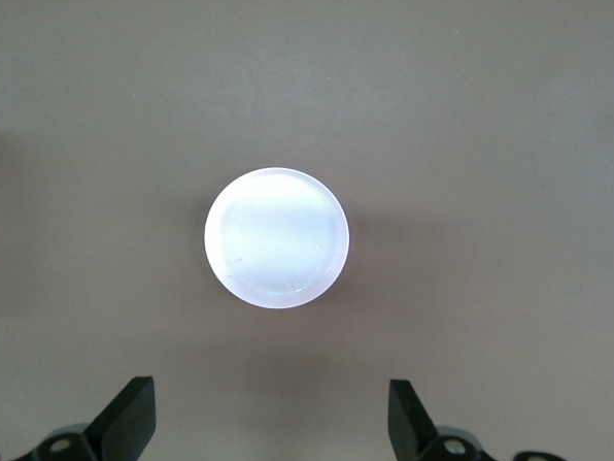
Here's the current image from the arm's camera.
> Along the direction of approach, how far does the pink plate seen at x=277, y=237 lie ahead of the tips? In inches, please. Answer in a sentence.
In the gripper's forward direction, the gap from the tips to the pink plate seen at x=277, y=237 measures 14 inches.
